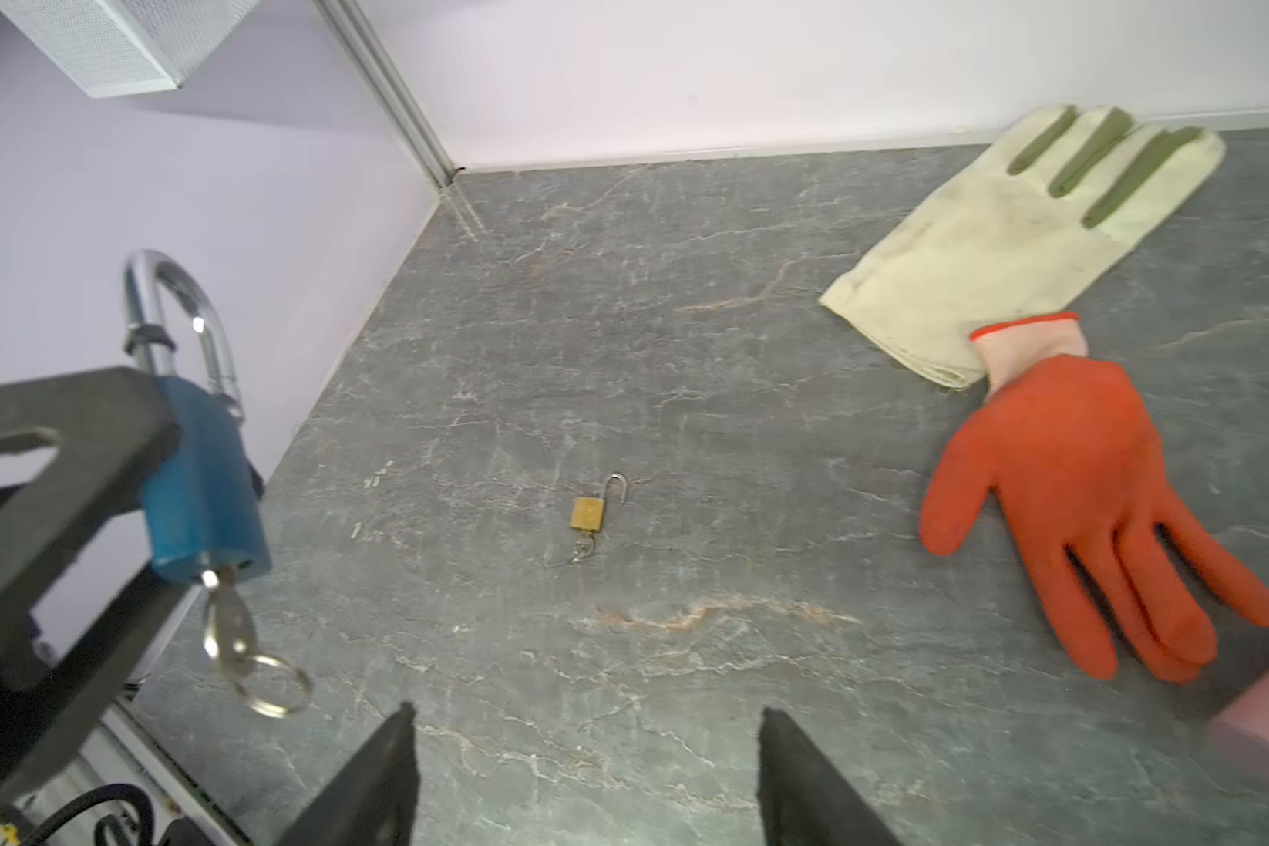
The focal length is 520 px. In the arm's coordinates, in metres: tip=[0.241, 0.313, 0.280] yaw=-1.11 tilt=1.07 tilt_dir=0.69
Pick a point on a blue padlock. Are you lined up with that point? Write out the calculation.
Blue padlock: at (200, 506)
Where the gripper would land if it went straight down: (750, 773)
Error right in the image ~ -0.062 m
Error up in the image ~ 0.037 m
Image right, in the arm's axes = (cos(yaw), sin(yaw)) = (cos(-1.11), sin(-1.11)) = (0.445, -0.896)
Image up, in the arm's axes = (-sin(yaw), cos(yaw)) = (0.896, 0.445)
Move = error right * image right + error up * image up = -0.062 * (0.445, -0.896) + 0.037 * (0.896, 0.445) = (0.006, 0.072) m
New position = tip + move = (0.241, 0.313) + (0.006, 0.072) = (0.247, 0.385) m
Distance to move = sqrt(0.006**2 + 0.072**2) = 0.072 m
Lined up (within 0.02 m)? 0.072 >= 0.02, so no
